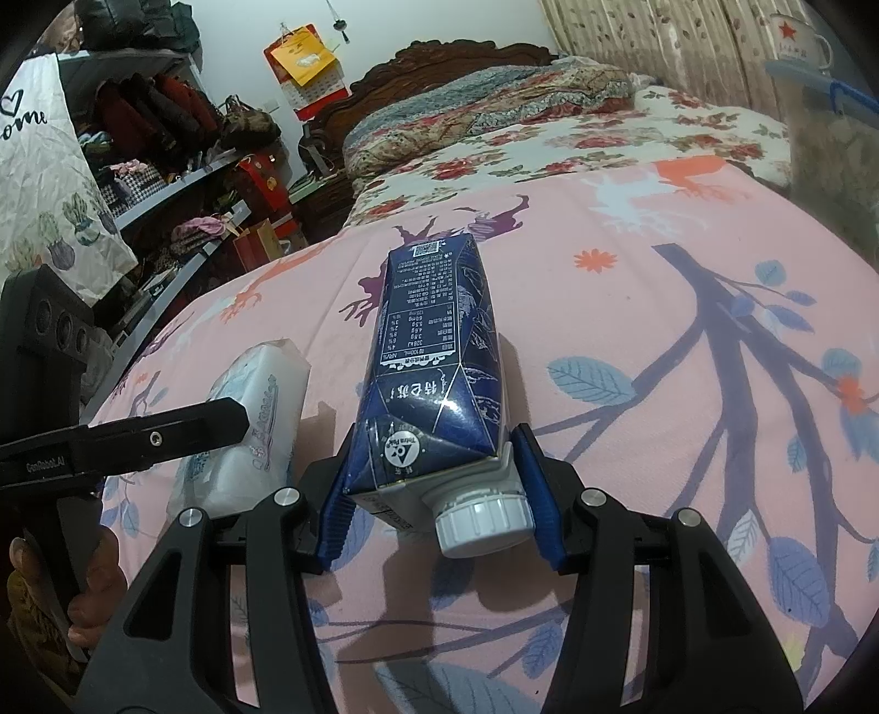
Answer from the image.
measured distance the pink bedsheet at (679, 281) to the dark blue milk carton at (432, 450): 19.6 cm.
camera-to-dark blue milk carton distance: 8.3 cm.
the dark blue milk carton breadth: 4.4 cm.
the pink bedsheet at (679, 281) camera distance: 17.6 cm.
